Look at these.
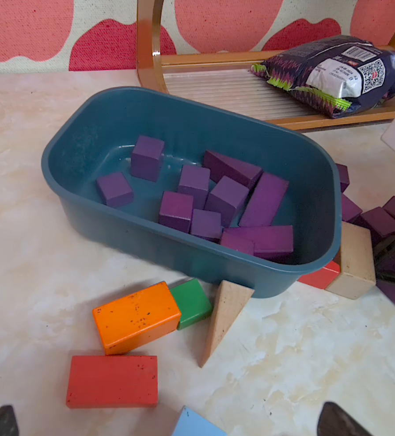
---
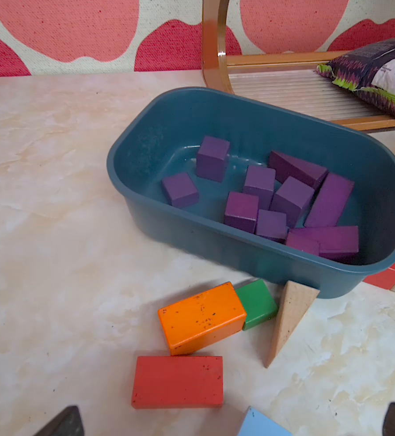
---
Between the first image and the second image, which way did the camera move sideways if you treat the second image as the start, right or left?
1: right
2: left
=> 1
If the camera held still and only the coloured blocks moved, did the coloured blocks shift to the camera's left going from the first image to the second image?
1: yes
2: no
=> 2
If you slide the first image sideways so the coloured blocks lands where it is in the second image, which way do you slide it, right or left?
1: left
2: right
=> 2
